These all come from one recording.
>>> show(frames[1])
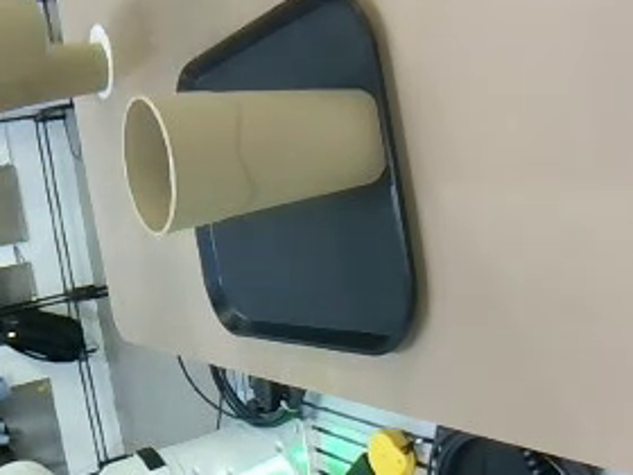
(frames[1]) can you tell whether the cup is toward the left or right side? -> Left
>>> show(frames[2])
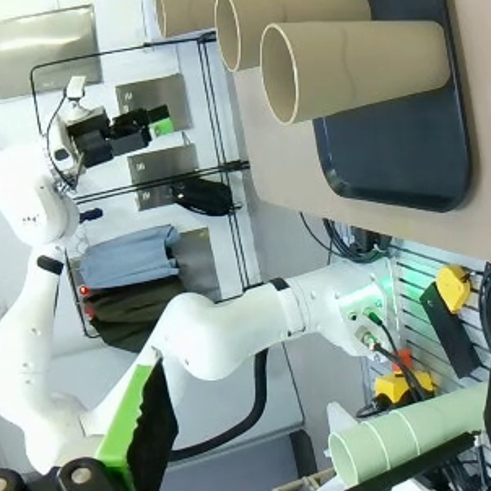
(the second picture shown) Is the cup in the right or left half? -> Right
